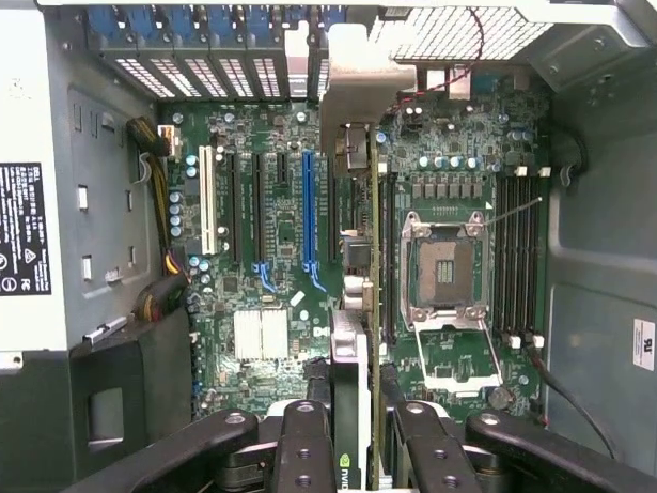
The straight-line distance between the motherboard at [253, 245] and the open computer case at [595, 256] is 262 mm.
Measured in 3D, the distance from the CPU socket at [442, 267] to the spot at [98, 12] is 294 mm.
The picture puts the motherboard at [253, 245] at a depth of 347 mm.
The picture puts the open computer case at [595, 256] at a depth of 308 mm.
